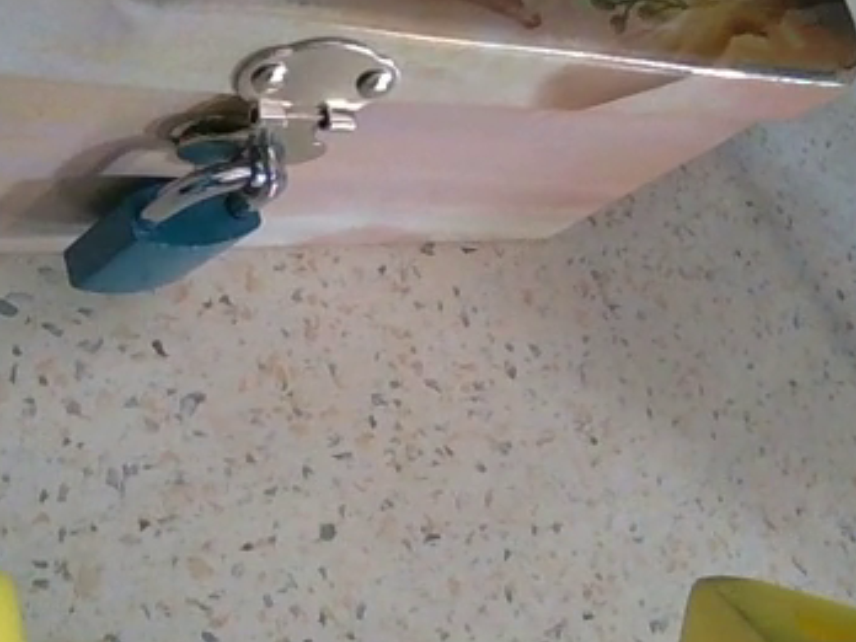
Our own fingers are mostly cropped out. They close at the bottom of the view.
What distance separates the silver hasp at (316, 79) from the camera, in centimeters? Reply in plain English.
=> Roughly 12.3 cm from the viewpoint.
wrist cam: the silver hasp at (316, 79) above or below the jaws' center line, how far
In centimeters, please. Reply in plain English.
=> It's 3.9 cm up.
